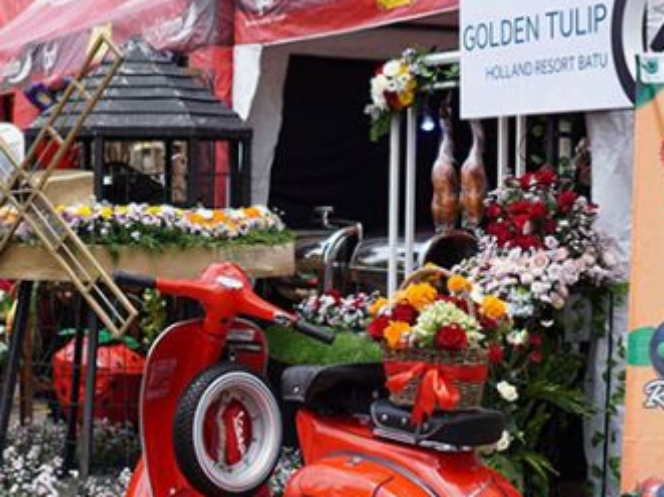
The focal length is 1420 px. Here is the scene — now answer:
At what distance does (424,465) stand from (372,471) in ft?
0.60

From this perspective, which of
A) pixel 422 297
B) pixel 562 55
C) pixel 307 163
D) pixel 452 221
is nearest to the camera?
pixel 422 297

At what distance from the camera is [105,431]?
26.2 ft

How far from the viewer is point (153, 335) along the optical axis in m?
7.37

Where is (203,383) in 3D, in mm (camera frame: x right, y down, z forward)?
(-473, 498, 5216)

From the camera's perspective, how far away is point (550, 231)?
5.93 m

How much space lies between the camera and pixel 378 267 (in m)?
8.58

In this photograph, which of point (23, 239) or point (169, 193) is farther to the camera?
point (169, 193)

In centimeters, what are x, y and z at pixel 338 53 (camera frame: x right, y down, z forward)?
(4, -147, 1068)

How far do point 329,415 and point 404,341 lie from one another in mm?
503

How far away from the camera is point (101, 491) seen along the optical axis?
691 centimetres

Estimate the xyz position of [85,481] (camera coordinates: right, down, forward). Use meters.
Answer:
(-1.22, 1.15, 6.99)

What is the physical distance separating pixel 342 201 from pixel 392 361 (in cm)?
700

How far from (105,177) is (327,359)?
85.6 inches

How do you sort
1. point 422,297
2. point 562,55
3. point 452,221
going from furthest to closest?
point 452,221
point 562,55
point 422,297

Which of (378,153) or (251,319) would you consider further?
(378,153)

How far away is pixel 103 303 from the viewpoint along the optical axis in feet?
22.7

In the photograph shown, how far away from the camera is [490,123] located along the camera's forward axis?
29.8ft

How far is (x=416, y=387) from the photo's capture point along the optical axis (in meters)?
4.56

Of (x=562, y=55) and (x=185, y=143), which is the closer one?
(x=562, y=55)

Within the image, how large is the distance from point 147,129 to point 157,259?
0.88 m

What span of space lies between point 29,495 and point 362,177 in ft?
17.9

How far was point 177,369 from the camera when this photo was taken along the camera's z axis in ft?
17.9
